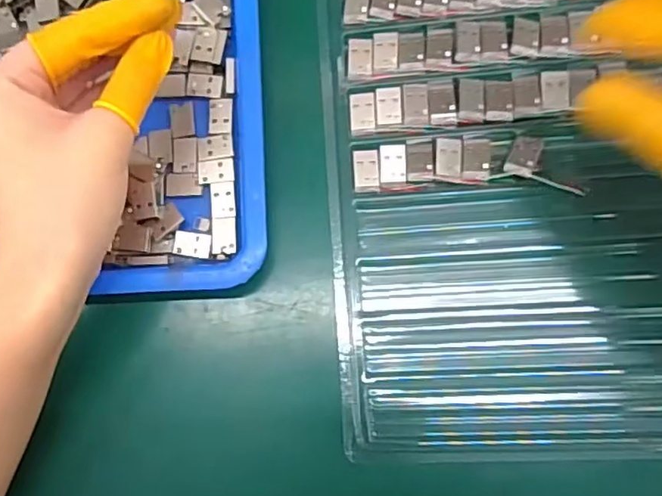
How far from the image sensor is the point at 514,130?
0.981 feet

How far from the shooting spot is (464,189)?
0.969ft

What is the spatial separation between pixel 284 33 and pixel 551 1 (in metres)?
0.125

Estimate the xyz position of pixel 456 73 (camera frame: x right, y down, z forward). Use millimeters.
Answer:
(56, -81, 303)

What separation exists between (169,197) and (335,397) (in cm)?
12.4

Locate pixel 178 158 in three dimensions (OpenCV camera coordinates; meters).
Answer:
(-0.076, -0.044, 0.295)

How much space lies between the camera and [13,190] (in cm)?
21.1

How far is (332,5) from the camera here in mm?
314

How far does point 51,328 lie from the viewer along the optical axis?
0.222 m

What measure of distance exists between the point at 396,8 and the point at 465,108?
60mm

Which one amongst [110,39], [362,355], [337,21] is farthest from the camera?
[337,21]

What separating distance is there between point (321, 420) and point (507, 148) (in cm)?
15.0

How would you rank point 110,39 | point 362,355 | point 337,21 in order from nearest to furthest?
1. point 110,39
2. point 362,355
3. point 337,21

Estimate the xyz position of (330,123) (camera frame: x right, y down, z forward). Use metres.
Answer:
(-0.002, -0.061, 0.305)

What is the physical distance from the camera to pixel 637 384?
0.283 metres

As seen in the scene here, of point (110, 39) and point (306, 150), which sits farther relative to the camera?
point (306, 150)

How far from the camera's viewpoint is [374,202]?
11.57 inches

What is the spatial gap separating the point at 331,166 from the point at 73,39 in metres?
0.131

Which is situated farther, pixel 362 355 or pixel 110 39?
pixel 362 355

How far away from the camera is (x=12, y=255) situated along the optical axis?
21.3 centimetres

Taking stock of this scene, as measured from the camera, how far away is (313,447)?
27.8 cm

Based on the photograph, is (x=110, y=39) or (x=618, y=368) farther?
(x=618, y=368)
